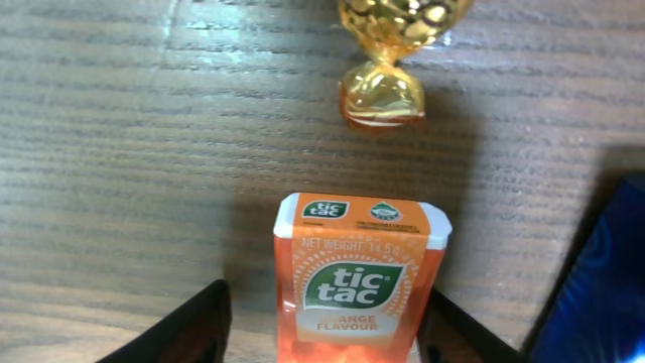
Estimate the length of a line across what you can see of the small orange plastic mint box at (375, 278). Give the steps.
Physical size ≈ 3.5 cm
Edge pixels: (277, 278), (433, 278)
Size in the image = 433 - 277 = 156 px
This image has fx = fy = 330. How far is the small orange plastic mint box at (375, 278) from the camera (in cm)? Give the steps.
Depth = focal length × physical size / size in the image = 330 × 3.5 / 156 = 7.4 cm
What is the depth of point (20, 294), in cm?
10.3
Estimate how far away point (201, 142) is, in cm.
7.6
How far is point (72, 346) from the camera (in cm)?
11.3
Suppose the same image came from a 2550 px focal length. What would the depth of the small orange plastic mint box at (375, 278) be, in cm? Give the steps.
Depth = focal length × physical size / size in the image = 2550 × 3.5 / 156 = 57.2 cm
